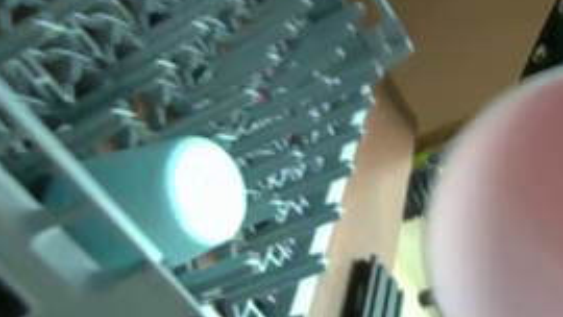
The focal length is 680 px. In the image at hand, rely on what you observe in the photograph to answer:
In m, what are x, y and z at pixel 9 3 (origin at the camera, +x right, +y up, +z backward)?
(-0.154, 0.090, -0.421)

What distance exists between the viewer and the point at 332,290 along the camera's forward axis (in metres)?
0.622

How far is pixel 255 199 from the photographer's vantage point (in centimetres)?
54.0

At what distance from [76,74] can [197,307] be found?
189 mm

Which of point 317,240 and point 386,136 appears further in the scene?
point 386,136

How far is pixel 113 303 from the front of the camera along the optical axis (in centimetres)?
33.7

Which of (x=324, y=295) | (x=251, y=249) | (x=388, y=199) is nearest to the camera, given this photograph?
(x=251, y=249)

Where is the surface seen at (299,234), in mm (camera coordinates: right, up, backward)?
(15, -58, -529)

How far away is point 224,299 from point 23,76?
0.636 feet

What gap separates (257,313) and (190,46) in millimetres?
208

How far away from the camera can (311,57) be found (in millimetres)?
632

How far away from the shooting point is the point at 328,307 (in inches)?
24.04

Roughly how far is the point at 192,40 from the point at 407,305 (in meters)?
0.337

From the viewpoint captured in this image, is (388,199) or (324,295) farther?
(388,199)

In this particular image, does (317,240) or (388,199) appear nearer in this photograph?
(317,240)

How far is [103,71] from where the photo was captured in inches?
18.27

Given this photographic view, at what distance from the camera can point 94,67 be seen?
0.462 m

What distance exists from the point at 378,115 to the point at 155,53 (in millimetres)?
436

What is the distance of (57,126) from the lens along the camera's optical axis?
1.392ft

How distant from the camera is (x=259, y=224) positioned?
54.2 cm

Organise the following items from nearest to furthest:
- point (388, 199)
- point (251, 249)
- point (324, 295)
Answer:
point (251, 249)
point (324, 295)
point (388, 199)

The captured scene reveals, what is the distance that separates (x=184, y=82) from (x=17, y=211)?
0.232m

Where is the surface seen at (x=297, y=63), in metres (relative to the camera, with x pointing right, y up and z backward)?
(0.016, 0.088, -0.634)
